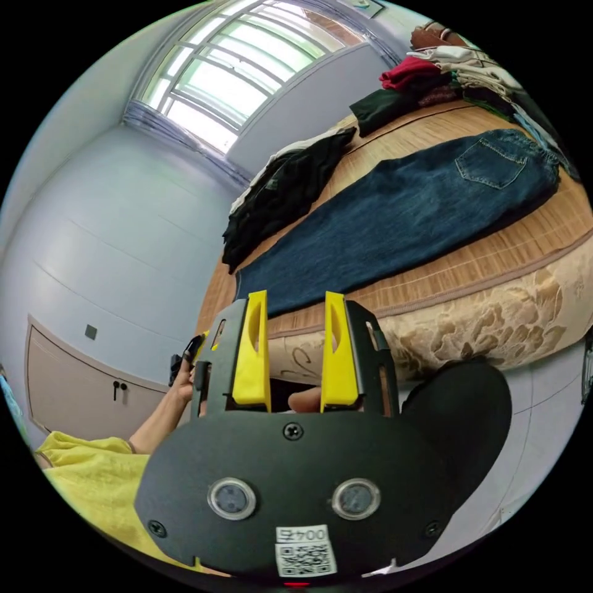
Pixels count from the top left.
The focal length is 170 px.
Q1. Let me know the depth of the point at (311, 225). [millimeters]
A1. 453 millimeters

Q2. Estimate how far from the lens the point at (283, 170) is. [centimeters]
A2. 55.3 centimeters

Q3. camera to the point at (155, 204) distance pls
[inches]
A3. 49.6 inches

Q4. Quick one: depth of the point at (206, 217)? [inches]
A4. 65.9 inches

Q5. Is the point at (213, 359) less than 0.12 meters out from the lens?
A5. yes

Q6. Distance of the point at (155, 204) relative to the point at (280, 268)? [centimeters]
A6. 182.1 centimeters

